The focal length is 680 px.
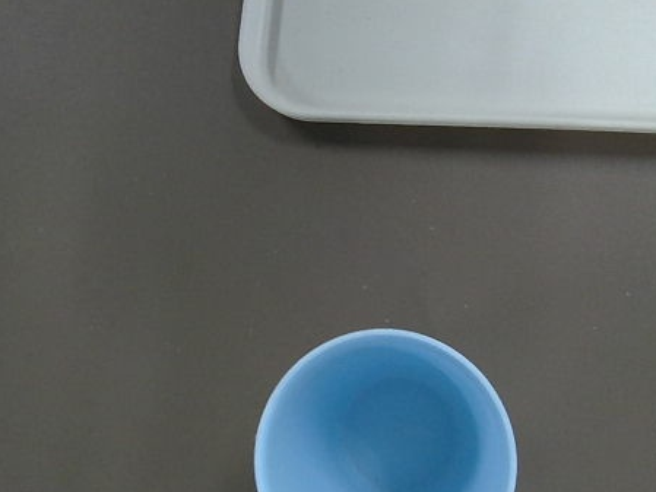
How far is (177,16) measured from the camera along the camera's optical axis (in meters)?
0.327

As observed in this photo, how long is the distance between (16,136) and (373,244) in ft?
0.589

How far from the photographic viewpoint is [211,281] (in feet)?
0.984

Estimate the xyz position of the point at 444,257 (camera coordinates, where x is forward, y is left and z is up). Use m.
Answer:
(0.284, -0.049, -0.005)

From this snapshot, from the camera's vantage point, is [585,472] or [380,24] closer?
[585,472]

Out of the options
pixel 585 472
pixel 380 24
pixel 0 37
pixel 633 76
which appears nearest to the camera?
pixel 585 472

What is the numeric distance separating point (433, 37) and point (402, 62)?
17mm

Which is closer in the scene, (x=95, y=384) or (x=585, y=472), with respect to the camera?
(x=585, y=472)

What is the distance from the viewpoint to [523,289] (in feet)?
0.906

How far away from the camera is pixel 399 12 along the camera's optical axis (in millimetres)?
307

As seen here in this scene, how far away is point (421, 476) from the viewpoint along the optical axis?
0.861 ft

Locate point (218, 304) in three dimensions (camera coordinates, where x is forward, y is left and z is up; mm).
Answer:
(297, 48, -26)

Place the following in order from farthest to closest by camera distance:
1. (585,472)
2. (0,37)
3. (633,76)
(0,37), (633,76), (585,472)

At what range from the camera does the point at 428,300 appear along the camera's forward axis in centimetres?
28.2

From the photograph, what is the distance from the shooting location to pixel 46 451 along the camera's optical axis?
0.978 feet

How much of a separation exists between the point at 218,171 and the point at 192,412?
0.108 meters

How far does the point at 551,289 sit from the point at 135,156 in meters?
0.195

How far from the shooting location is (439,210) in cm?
28.8

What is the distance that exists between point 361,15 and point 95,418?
0.215m

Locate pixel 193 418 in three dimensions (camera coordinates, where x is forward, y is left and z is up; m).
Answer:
(0.290, 0.058, -0.074)

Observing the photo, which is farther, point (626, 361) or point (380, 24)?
point (380, 24)

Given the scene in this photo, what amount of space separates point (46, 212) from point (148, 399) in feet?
0.331

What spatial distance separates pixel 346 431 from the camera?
0.877ft
